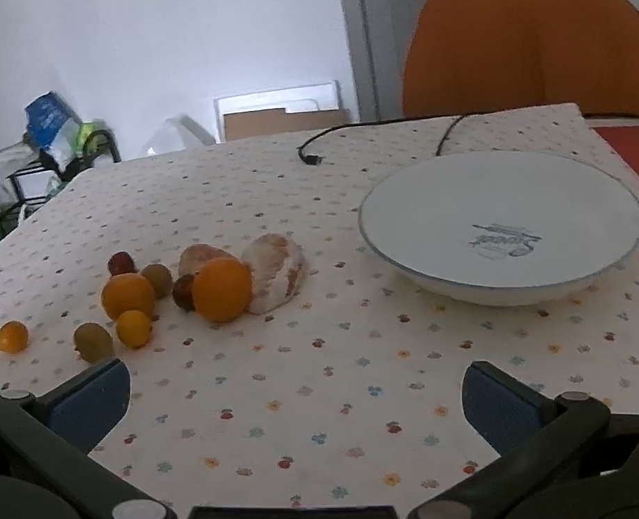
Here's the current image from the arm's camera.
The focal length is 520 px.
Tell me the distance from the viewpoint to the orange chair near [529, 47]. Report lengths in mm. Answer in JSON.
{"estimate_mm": 737}
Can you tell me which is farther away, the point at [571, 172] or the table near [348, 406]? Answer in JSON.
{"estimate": "point at [571, 172]"}
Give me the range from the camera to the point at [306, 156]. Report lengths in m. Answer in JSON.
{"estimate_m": 0.566}
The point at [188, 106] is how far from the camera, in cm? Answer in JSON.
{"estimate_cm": 183.4}
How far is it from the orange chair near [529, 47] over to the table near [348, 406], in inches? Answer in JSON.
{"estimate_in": 27.8}
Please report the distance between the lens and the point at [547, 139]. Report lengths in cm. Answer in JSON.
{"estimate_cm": 52.0}
